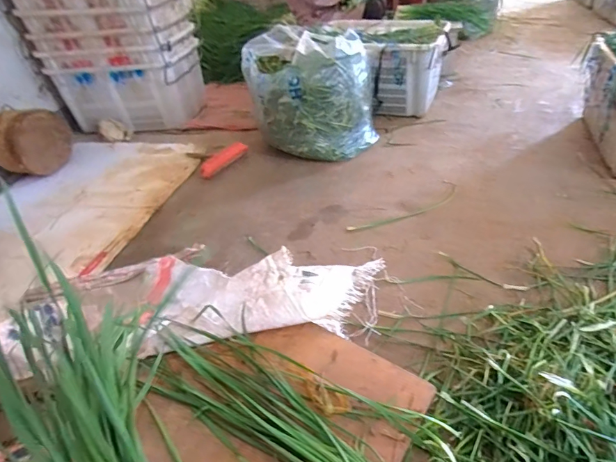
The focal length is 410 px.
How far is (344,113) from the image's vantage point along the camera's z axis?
1.71 metres

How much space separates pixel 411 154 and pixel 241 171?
758 mm

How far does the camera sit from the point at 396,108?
206.6 cm

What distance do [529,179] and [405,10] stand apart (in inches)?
62.90

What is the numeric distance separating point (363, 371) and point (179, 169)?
1609 mm

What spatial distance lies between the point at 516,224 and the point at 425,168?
475 mm

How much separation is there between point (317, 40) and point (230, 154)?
625 mm

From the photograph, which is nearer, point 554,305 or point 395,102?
point 554,305

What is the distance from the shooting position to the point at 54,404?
0.34 metres

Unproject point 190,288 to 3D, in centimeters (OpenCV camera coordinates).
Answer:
(-32.0, 15.8, 115.4)

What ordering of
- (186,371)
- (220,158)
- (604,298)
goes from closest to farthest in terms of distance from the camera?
1. (186,371)
2. (604,298)
3. (220,158)

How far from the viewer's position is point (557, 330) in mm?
902

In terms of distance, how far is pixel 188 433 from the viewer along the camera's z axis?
21.72 inches

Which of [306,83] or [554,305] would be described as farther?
[306,83]

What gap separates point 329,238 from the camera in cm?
137.7

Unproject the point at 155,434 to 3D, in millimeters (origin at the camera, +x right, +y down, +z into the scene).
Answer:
(-199, 269, 558)

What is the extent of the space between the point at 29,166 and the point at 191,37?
1.08 metres

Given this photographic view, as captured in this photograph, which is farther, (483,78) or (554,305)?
(483,78)

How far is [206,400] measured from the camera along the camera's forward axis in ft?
1.90

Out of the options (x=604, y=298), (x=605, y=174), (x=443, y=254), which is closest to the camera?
(x=604, y=298)

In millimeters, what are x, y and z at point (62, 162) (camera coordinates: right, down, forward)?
(-1282, -360, 2268)

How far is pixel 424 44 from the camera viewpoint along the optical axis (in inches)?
71.28

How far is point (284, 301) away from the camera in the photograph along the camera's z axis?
0.68 metres
